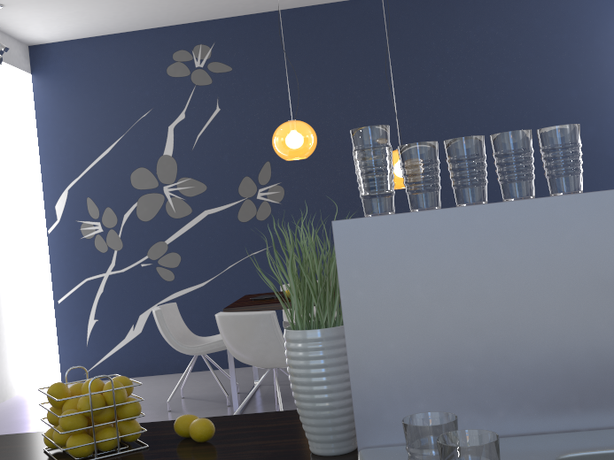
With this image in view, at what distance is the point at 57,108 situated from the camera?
312 inches

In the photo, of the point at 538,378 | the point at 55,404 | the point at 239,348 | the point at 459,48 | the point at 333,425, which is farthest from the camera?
the point at 459,48

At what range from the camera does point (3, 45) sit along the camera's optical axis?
6.54 metres

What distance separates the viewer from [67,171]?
7.92 m

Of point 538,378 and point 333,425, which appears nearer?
point 538,378

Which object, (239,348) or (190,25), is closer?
(239,348)

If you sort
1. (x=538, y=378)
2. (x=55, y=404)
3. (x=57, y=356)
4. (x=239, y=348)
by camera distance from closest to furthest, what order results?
(x=538, y=378) → (x=55, y=404) → (x=239, y=348) → (x=57, y=356)

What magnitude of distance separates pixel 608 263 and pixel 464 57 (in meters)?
6.63

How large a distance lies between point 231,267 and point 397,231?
6.53 m

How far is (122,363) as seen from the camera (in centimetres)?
790

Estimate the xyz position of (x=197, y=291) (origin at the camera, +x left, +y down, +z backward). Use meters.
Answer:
(1.10, 0.61, -7.84)

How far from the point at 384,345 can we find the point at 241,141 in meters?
6.57

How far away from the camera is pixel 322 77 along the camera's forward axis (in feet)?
25.4

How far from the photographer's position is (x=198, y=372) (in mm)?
7778

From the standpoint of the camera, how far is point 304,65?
7750mm

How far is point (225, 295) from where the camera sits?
782 centimetres

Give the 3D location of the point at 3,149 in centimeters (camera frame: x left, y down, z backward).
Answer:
(307, -81, -781)

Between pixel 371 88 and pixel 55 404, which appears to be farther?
pixel 371 88

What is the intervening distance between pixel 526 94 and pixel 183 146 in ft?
11.1

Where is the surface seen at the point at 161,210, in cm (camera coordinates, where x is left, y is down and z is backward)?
(147, -19, -786)

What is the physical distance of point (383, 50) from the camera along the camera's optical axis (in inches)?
303

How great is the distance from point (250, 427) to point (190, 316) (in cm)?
614

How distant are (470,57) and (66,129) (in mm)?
4102
